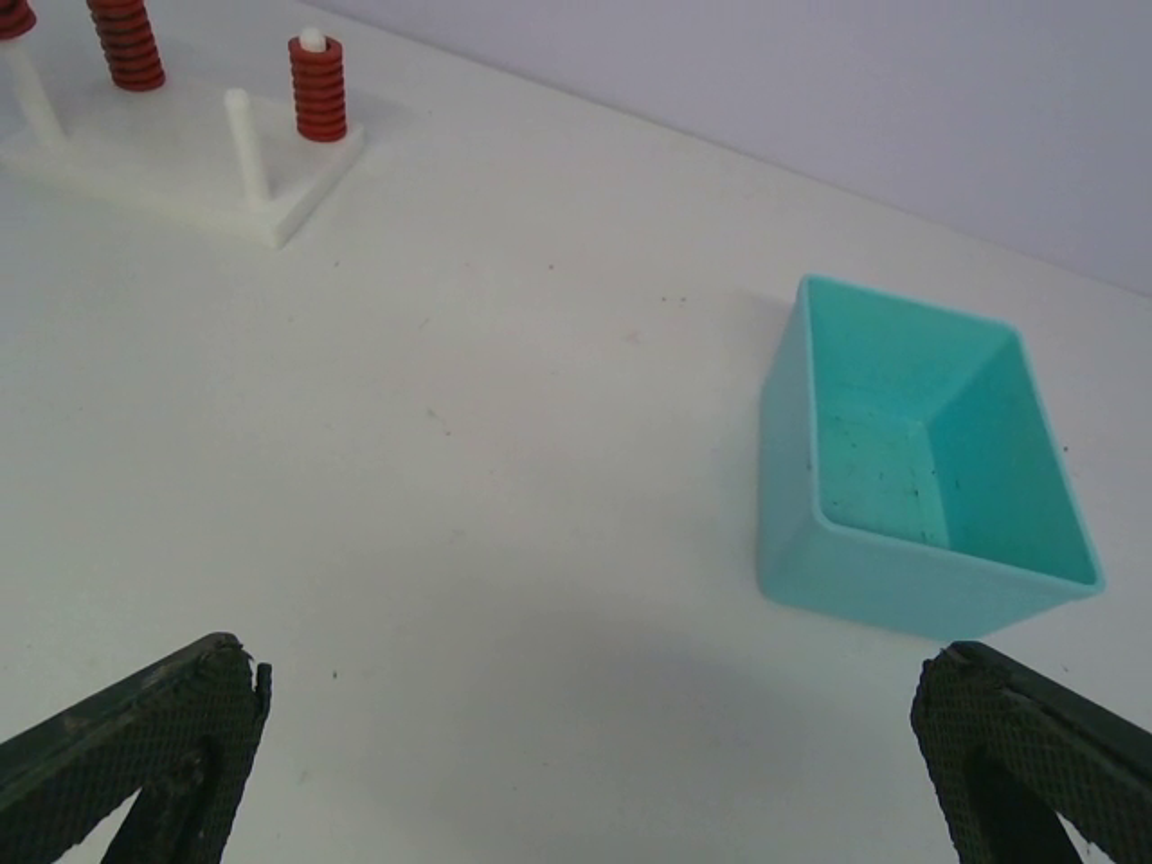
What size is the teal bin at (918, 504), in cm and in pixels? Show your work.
Physical size ≈ 14.7 cm
Edges: (898, 629), (976, 317)
Apparent size = √((976 - 898)² + (629 - 317)²) = 322 px
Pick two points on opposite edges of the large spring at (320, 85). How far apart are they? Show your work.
Physical size ≈ 2.7 cm
Edges: (295, 88), (343, 83)
Apparent size = √((343 - 295)² + (88 - 83)²) = 48 px
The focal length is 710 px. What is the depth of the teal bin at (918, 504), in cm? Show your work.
Distance = focal length · physical size / apparent size = 710 · 14.7 / 322 = 32.4 cm
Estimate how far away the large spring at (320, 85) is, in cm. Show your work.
Distance = focal length · physical size / apparent size = 710 · 2.7 / 48 = 39.9 cm
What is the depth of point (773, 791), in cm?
25.0
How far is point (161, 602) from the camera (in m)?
0.258
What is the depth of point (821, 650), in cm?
28.8
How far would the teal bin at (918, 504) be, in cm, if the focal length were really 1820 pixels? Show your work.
Distance = focal length · physical size / apparent size = 1820 · 14.7 / 322 = 83.1 cm
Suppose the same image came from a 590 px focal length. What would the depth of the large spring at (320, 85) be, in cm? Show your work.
Distance = focal length · physical size / apparent size = 590 · 2.7 / 48 = 33.2 cm
